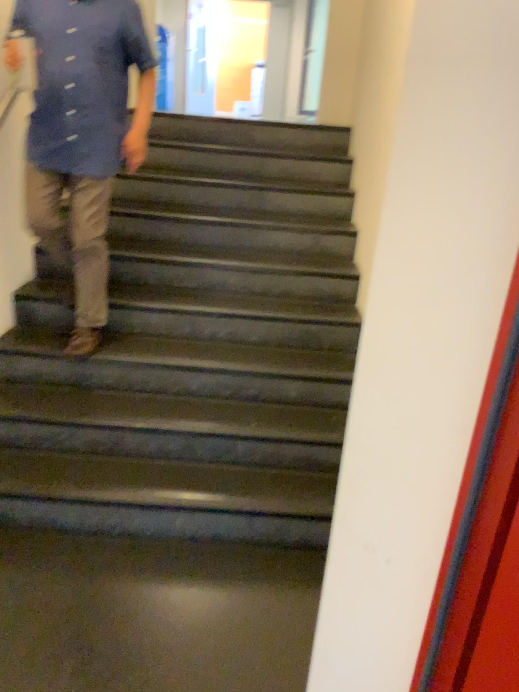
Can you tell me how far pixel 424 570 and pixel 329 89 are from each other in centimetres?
396

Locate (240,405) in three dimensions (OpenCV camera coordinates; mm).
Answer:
(-78, 292, 2488)

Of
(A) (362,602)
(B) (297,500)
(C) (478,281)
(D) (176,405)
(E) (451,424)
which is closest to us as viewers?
(C) (478,281)

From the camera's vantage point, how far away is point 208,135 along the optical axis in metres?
3.72

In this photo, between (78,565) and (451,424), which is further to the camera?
(78,565)

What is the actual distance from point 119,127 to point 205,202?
0.96 meters

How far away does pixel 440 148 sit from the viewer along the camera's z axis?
2.47 ft

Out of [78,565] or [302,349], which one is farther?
[302,349]

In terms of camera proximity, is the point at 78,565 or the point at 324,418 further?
the point at 324,418

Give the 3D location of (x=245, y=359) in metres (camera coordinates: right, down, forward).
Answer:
(-0.06, 0.10, 2.61)

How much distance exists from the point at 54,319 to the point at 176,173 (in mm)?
1237

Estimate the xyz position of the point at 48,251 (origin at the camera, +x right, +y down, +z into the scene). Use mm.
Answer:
(-1018, -422, 2773)

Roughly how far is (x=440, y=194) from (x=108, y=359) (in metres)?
2.04

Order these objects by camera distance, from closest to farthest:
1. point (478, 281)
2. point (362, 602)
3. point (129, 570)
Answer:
point (478, 281) → point (362, 602) → point (129, 570)

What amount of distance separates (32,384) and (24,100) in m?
1.20

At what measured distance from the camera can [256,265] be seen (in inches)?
117

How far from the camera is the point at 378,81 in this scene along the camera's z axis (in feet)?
9.17

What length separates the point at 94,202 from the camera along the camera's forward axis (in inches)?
92.7

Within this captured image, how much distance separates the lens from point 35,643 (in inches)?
67.3

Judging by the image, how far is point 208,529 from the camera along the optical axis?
217 centimetres

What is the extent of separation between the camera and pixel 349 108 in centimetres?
385

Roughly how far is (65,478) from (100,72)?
156 cm

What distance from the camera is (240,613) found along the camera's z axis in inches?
73.3
